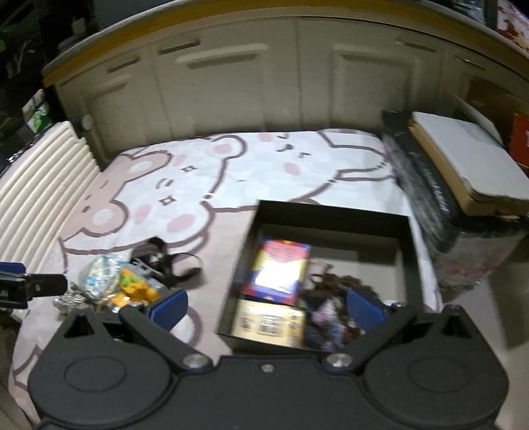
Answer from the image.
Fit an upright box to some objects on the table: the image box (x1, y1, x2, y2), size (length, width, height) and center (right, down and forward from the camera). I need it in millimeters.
- black strap: [130, 236, 203, 288], [110, 54, 50], [-130, 66, 308] mm
- black open box: [217, 201, 423, 357], [207, 180, 59], [74, 77, 262] mm

